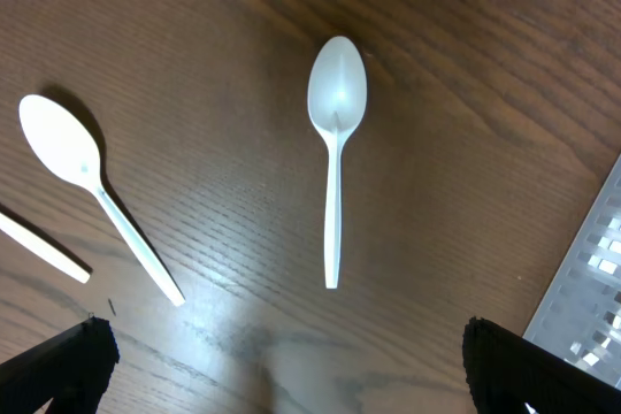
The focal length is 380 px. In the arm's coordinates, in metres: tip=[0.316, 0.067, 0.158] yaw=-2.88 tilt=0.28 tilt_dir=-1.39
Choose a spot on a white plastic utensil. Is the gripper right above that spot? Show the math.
White plastic utensil: at (336, 87)
Going straight down, the gripper lands at: (277, 213)
Gap right in the image ≈ 0.037 m
Gap up in the image ≈ 0.083 m
Image right, in the arm's axes = (cos(yaw), sin(yaw)) = (cos(-2.88), sin(-2.88)) = (-0.966, -0.259)
Image up, in the arm's axes = (-sin(yaw), cos(yaw)) = (0.259, -0.966)
Move = gap right × image right + gap up × image up = 0.037 × (-0.966, -0.259) + 0.083 × (0.259, -0.966) = (-0.014, -0.090) m
New position = tip + move = (0.316, 0.067) + (-0.014, -0.090) = (0.302, -0.023) m
Length of the move = √((-0.014)² + (-0.090)²) = 0.091 m
Lined up (within 0.02 m)? 0.091 ≥ 0.02, so no
